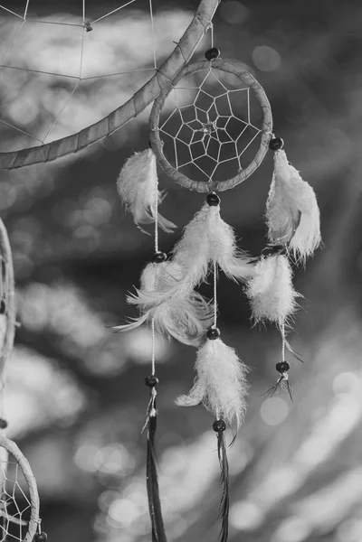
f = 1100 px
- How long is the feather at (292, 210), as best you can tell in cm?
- 5.4 centimetres
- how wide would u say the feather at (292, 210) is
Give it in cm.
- 2.5 centimetres
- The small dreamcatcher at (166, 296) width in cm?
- 9.0 centimetres
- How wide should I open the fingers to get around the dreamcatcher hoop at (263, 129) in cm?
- 6.4 centimetres
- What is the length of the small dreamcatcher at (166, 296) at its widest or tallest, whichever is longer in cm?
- 24.2 centimetres
